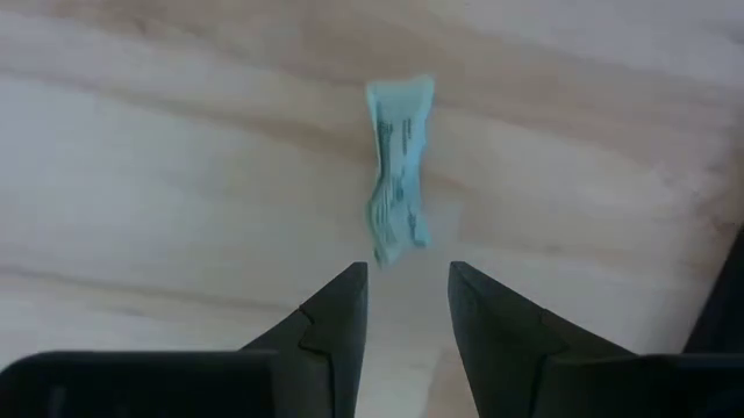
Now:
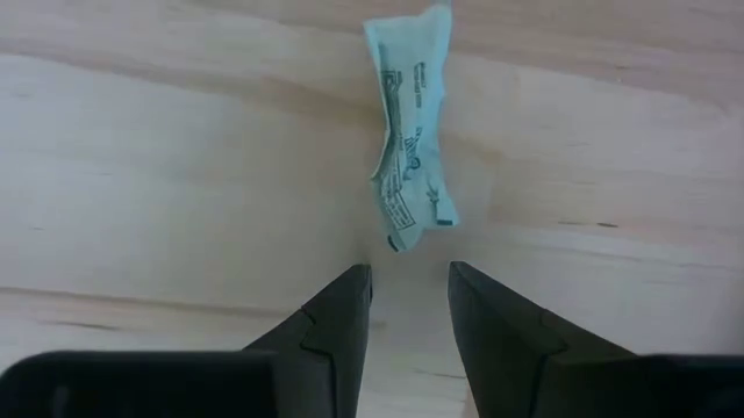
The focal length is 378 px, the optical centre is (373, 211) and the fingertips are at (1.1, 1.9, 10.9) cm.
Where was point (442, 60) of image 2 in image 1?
[425, 118]
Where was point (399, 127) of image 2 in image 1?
[388, 166]
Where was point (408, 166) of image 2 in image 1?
[393, 196]
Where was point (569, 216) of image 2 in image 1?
[524, 240]
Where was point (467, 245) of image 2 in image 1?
[439, 261]
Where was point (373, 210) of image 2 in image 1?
[364, 230]
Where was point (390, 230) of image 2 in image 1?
[377, 246]
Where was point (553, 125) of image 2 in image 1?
[515, 168]
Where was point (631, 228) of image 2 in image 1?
[576, 252]
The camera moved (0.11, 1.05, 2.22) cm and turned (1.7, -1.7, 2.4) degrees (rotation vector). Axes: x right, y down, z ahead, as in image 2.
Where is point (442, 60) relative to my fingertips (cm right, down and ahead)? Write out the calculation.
Same point in image 1: (425, 118)
Lens distortion: small
With the camera's turn undone = (425, 118) rotated by (-1.7, 1.7, -2.4) degrees = (432, 127)
Shift in y = 127 − 60 = 67 px
Pixels from centre = 127 − 211 = -84 px
Depth = (focal length × move down − pixels from centre × move ahead) ÷ shift = (378 × 1.05 − (-84) × 2.22) ÷ 67 = (396.9 − (-186.48)) ÷ 67 = 583.38 ÷ 67 = 8.7 cm
Right of the camera = (x − centre x) × depth ÷ focal length = (442 − 373) × 8.7 ÷ 378 = 1.6 cm
Down from the camera = (y − centre y) × depth ÷ focal length = (60 − 211) × 8.7 ÷ 378 = -3.5 cm
From the fingertips = (right, down, depth) − fingertips = (1.6, -3.5, 8.7) − (1.1, 1.9, 10.9) = (0.5, -5.4, -2.2) cm
Between the fingers? no
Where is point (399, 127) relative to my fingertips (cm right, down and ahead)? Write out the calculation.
Same point in image 1: (388, 166)
Lens distortion: small
With the camera's turn undone = (388, 166) rotated by (-1.7, 1.7, -2.4) degrees = (398, 176)
Shift in y = 176 − 127 = 49 px
Pixels from centre = 176 − 211 = -35 px
Depth = (focal length × move down − pixels from centre × move ahead) ÷ shift = (378 × 1.05 − (-35) × 2.22) ÷ 49 = (396.9 − (-77.7)) ÷ 49 = 474.6 ÷ 49 = 9.7 cm
Right of the camera = (x − centre x) × depth ÷ focal length = (399 − 373) × 9.7 ÷ 378 = 0.7 cm
Down from the camera = (y − centre y) × depth ÷ focal length = (127 − 211) × 9.7 ÷ 378 = -2.2 cm
From the fingertips = (right, down, depth) − fingertips = (0.7, -2.2, 9.7) − (1.1, 1.9, 10.9) = (-0.4, -4.1, -1.2) cm
Between the fingers? no
